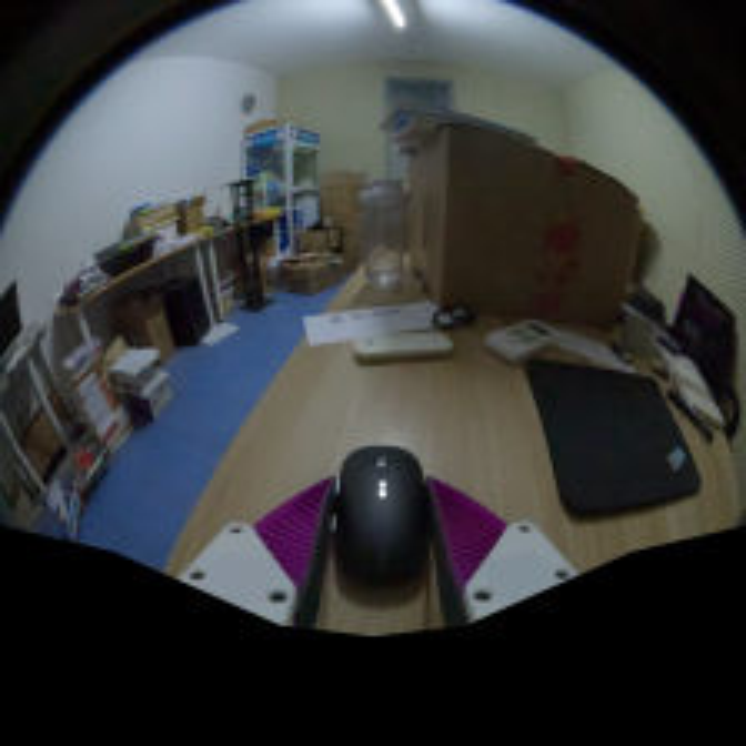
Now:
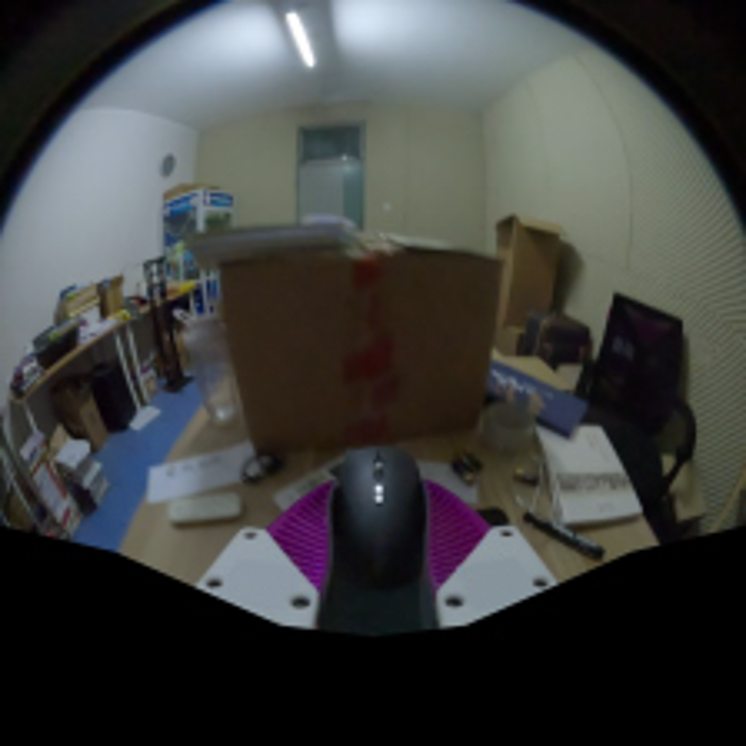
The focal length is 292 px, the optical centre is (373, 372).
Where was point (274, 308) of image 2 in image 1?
[498, 169]
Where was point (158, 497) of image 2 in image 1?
[325, 340]
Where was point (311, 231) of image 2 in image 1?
[509, 130]
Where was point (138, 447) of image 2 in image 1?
[211, 361]
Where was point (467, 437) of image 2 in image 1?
[611, 335]
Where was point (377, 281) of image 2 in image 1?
[572, 176]
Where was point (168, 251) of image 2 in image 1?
[252, 179]
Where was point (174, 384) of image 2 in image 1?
[254, 304]
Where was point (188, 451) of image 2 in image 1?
[351, 305]
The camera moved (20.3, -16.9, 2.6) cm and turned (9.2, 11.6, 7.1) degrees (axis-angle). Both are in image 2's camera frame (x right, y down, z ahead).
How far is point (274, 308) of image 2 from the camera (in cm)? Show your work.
Same point in image 1: (498, 169)
Lens distortion: too large to triangulate
Depth ≈ 35.7 cm
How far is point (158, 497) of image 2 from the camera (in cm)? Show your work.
Same point in image 1: (325, 340)
Lens distortion: too large to triangulate
Depth ≈ 33.1 cm
